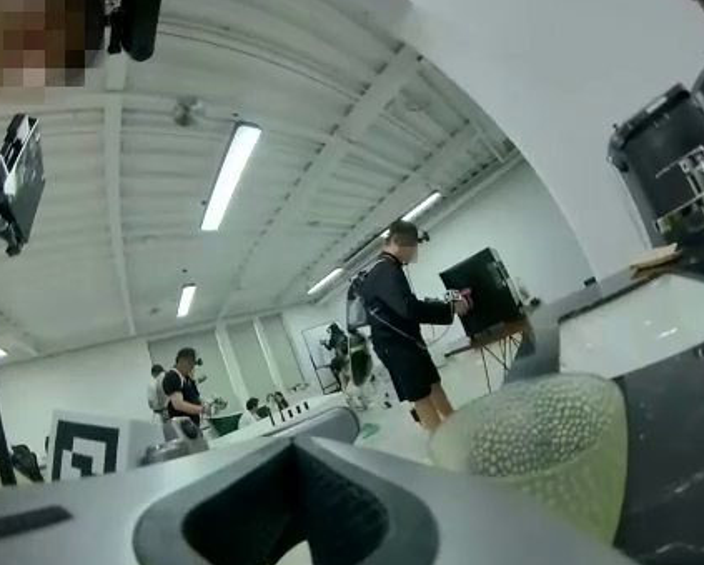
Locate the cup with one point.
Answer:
[535, 450]

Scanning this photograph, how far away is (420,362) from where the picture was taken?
4.750ft

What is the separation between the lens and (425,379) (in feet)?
4.686

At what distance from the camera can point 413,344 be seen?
1469 millimetres

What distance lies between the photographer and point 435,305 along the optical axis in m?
1.477

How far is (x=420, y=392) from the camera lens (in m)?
1.412

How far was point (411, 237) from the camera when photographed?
1.707 metres
